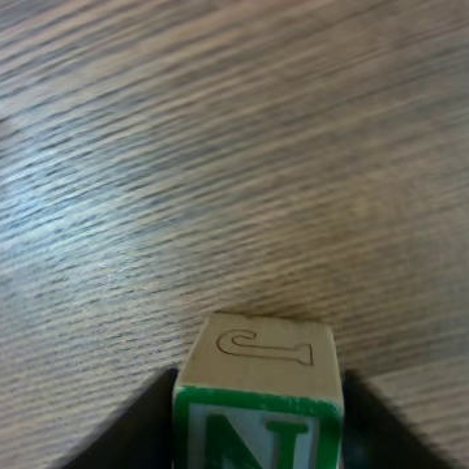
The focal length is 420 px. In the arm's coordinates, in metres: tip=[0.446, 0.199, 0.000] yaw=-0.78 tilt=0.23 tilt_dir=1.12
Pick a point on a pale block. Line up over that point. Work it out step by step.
Pale block: pixel (258, 401)
Spot straight below the gripper: (258, 388)
Offset right in the image ≈ 0.001 m
Offset up in the image ≈ 0.010 m (measured parallel to the ground, though from here the point appears below the landing spot)
Image right, in the arm's axes = (cos(yaw), sin(yaw)) = (cos(-0.78), sin(-0.78)) = (0.711, -0.703)
Image up, in the arm's axes = (-sin(yaw), cos(yaw)) = (0.703, 0.711)
Move = offset right × image right + offset up × image up = 0.001 × (0.711, -0.703) + 0.010 × (0.703, 0.711) = (0.008, 0.006) m
New position = tip + move = (0.446, 0.199) + (0.008, 0.006) = (0.454, 0.205) m
Length of the move = √(0.008² + 0.006²) = 0.010 m
Lined up to begin with (within 0.02 m)? 0.010 < 0.02, so yes
